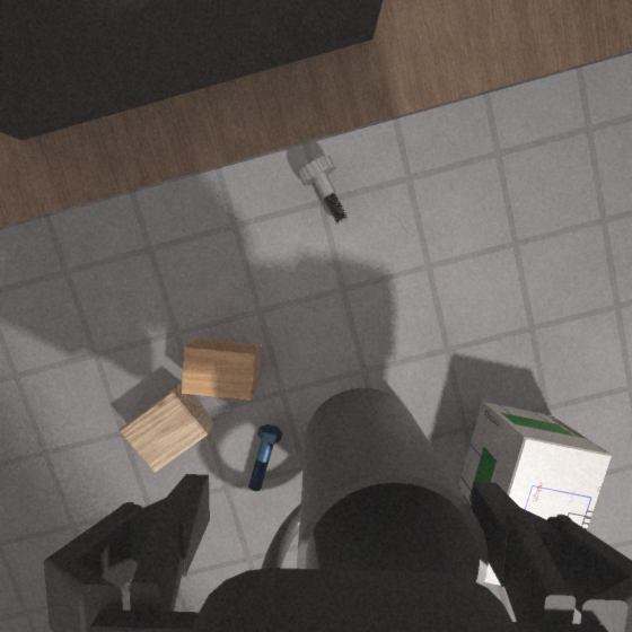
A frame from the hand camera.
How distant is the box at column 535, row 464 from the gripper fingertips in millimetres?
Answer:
about 97 millimetres
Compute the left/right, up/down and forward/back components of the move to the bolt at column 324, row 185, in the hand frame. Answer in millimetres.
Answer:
left: 6 millimetres, up: 138 millimetres and forward: 59 millimetres
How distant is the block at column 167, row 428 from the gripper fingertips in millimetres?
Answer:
about 107 millimetres
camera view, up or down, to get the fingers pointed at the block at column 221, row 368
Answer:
up
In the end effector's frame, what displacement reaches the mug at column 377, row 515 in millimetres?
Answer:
right: 24 millimetres, down: 40 millimetres and forward: 48 millimetres
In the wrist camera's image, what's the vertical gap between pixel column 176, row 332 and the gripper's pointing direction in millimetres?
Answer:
up: 59 millimetres
